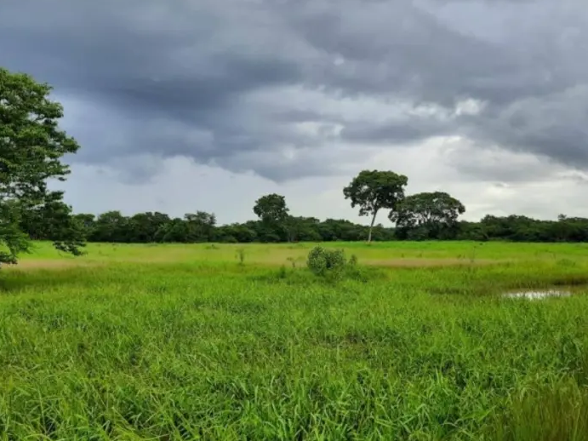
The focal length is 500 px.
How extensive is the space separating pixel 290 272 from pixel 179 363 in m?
15.5

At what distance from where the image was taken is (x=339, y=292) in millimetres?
16407

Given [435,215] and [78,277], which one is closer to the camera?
[78,277]

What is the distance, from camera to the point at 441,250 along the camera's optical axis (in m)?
43.9

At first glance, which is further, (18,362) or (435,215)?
(435,215)

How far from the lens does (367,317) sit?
441 inches

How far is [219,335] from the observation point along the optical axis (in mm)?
9322

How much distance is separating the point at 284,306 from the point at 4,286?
41.0ft

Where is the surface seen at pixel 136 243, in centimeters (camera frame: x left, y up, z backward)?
(1974, -285, -6223)

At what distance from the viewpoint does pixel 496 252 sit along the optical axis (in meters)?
42.0

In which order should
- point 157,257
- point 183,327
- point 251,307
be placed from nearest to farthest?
1. point 183,327
2. point 251,307
3. point 157,257

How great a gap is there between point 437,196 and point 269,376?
241ft

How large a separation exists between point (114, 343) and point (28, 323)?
3.26 metres

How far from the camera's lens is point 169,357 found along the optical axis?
747 cm

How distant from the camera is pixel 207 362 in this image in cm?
724

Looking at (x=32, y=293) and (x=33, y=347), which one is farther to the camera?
(x=32, y=293)

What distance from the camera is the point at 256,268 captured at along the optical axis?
26990 millimetres

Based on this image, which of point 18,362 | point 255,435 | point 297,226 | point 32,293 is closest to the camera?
point 255,435

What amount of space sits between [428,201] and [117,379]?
72648mm

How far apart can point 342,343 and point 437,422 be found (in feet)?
12.2

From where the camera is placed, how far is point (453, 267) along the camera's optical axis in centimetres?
2797

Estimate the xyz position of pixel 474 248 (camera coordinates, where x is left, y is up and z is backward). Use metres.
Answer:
(-16.47, -2.55, -46.56)

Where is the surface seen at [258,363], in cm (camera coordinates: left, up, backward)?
(52, -205, -718)
